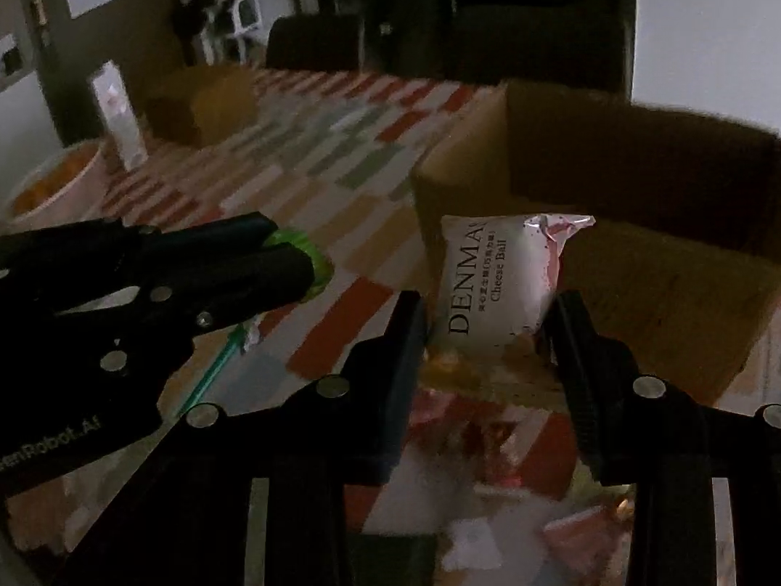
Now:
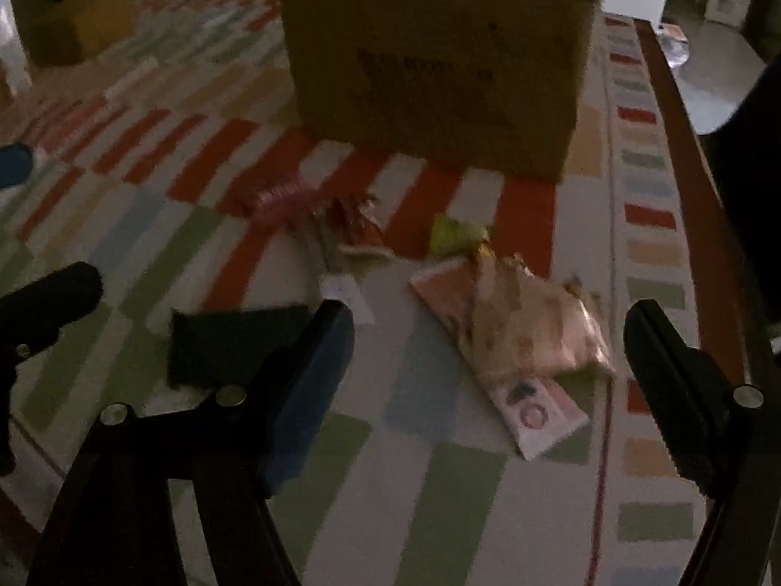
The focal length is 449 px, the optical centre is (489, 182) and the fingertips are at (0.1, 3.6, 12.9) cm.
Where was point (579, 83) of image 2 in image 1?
[757, 336]
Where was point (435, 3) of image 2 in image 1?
[609, 243]
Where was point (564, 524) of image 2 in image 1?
out of view
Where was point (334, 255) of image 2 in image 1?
[467, 491]
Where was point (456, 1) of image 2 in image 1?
[634, 250]
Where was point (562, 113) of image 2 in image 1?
[733, 358]
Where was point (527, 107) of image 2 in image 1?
[695, 349]
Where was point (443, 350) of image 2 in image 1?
out of view
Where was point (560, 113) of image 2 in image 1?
[731, 357]
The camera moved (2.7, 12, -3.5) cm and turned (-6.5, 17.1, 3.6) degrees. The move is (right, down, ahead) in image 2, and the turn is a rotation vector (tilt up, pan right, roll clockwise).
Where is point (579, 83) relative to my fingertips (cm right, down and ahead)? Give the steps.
Same point in image 1: (757, 336)
Lens distortion: too large to triangulate
Depth by eye ≈ 28.9 cm
Right of the camera ≈ 6.0 cm
Down from the camera ≈ -6.5 cm
From the fingertips = (right, down, depth) − fingertips = (6.0, -6.5, 28.9) − (0.1, 3.6, 12.9) = (5.9, -10.1, 16.0) cm
Between the fingers? no
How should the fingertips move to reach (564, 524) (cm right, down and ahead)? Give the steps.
Same point in image 1: out of view, so can't triangulate
Depth by eye ≈ 16.5 cm
Right of the camera ≈ 3.6 cm
Down from the camera ≈ 16.2 cm
From the fingertips = (right, down, depth) − fingertips = (3.6, 16.2, 16.5) − (0.1, 3.6, 12.9) = (3.5, 12.6, 3.6) cm
Between the fingers? no
